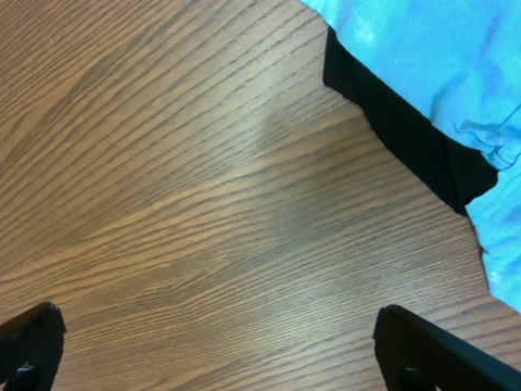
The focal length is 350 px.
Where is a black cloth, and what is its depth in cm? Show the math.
Position in the image: (452, 167)
Edge pixels: (326, 60), (481, 193)
Span in pixels = √((481 − 326)² + (193 − 60)²) = 204 px
Real span ≈ 13.0 cm
Distance from the camera = focal length × real span ÷ span in pixels = 350 × 13.0 ÷ 204 = 22.3 cm
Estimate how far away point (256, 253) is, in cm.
28.8
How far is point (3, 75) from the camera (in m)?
0.298
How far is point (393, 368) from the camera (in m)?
0.086
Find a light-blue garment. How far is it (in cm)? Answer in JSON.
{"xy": [468, 55], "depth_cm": 19.8}
